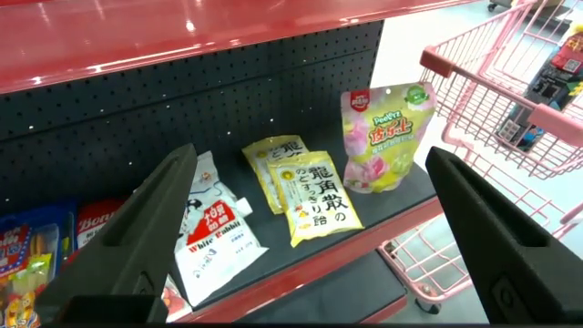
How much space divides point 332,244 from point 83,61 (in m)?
0.43

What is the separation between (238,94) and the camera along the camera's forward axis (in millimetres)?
566

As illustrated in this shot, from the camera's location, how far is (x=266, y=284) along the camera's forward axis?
46.7 centimetres

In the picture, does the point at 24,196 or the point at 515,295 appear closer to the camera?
the point at 515,295

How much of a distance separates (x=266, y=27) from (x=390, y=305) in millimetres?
844

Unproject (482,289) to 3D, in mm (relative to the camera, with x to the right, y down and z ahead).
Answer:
(60, 37, 91)

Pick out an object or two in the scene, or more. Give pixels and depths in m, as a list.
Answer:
- green-and-pink pouch [387, 136]: 0.511 m

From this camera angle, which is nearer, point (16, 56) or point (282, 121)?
point (16, 56)

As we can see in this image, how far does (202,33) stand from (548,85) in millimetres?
537

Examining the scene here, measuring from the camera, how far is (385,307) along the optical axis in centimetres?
81.8

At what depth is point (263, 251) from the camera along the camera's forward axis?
0.48m

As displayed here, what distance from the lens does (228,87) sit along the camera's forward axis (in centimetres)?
54.8

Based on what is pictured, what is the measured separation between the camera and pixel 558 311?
0.211 feet

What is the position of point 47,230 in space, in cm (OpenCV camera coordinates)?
(-38.8, 9.8, 48.2)

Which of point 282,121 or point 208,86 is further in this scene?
point 282,121

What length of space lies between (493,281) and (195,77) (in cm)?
51.5

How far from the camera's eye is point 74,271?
71 mm

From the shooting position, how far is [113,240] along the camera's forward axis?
0.08m
